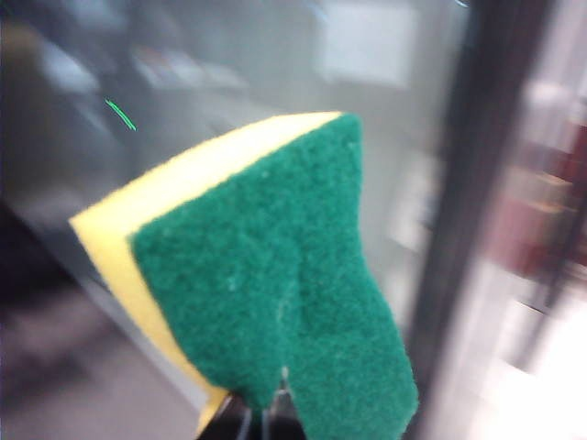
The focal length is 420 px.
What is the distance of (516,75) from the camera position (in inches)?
16.05

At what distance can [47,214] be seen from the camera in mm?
1086

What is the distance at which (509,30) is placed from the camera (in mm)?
389

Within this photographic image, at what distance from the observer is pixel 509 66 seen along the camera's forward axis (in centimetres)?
40.6

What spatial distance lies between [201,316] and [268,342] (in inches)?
0.67

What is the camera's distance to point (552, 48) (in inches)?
15.02

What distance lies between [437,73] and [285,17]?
21.3 cm

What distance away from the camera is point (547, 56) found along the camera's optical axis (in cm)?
38.7

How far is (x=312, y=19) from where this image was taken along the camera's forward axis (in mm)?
530

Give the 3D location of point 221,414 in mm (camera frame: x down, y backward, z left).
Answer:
(37, -81, 15)

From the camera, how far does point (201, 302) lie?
0.08 meters

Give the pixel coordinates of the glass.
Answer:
(274, 82)

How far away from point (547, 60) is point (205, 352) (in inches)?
16.97

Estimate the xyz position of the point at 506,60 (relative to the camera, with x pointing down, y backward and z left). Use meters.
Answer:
(-0.155, -0.405, -0.199)
